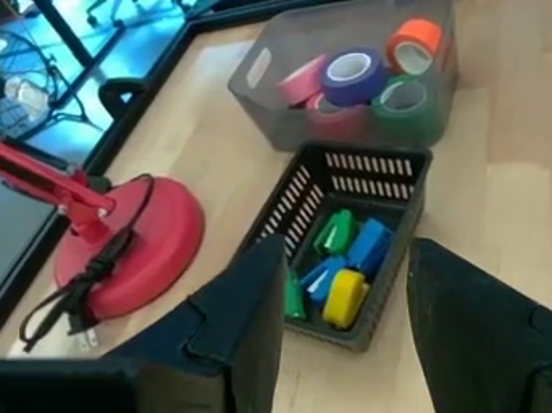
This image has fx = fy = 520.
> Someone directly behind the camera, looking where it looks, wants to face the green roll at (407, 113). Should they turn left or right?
right
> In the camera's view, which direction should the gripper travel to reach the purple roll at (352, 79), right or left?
right
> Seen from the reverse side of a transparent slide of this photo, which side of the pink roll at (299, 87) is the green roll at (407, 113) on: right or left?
left
